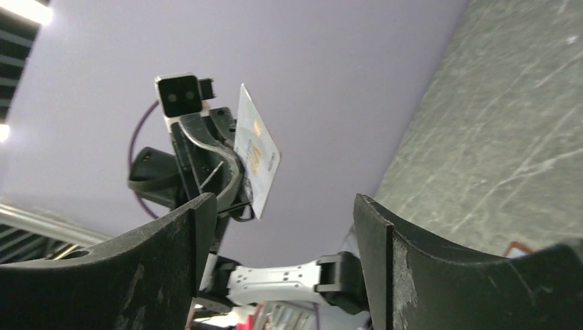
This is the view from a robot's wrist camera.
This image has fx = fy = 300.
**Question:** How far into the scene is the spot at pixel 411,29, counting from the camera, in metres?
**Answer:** The camera is 0.715 metres from the spot at pixel 411,29.

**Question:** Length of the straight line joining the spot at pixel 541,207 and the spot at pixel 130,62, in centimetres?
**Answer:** Looks like 80.7 centimetres.

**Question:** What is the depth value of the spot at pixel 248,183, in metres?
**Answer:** Looks like 0.225 metres.

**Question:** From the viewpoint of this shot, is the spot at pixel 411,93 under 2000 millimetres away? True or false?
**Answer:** true

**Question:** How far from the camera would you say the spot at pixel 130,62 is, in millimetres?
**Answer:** Maybe 683 millimetres.

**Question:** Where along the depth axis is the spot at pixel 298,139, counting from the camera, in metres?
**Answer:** Looks like 0.750 metres.

